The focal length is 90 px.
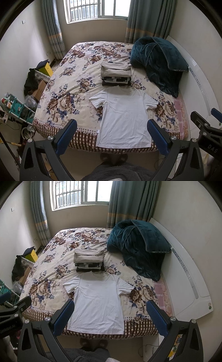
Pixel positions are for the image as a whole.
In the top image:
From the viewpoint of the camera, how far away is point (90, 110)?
2.324ft

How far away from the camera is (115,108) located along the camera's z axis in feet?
2.40

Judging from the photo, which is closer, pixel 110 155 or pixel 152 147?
pixel 152 147

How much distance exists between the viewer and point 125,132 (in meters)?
0.61

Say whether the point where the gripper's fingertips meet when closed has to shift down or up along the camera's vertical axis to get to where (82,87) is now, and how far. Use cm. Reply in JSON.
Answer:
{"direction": "up", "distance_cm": 9.8}

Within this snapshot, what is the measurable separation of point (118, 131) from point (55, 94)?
2.398ft

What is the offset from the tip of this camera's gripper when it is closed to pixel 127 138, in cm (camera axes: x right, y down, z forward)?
(12.5, 30.9, 45.2)

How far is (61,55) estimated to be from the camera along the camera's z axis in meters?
1.72

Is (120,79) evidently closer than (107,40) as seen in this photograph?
Yes

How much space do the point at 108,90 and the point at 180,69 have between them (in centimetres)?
90.6

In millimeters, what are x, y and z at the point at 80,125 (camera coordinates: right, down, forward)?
(-255, 258, 625)

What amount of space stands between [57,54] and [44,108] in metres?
1.70

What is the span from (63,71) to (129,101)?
897 millimetres

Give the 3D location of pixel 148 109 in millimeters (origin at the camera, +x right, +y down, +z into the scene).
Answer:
(356, 148, 738)

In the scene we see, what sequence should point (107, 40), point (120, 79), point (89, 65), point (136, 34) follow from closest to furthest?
point (120, 79) → point (89, 65) → point (136, 34) → point (107, 40)

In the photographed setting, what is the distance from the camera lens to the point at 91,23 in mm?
1265

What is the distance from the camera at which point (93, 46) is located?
50.94 inches

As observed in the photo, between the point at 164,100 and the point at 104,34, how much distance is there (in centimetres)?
165.5

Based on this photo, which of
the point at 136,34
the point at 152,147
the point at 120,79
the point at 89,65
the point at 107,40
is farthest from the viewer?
the point at 107,40

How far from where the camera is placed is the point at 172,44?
84.8 centimetres

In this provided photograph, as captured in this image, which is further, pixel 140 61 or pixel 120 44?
pixel 120 44

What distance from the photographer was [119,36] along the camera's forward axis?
4.853 feet

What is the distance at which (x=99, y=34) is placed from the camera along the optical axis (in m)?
1.47

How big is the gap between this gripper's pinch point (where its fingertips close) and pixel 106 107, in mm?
605

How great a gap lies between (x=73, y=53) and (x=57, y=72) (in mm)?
472

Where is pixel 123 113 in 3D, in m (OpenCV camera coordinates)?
(0.109, 0.163, 0.710)

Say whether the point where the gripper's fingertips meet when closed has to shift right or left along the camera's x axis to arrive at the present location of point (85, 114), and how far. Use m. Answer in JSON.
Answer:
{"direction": "left", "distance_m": 0.224}
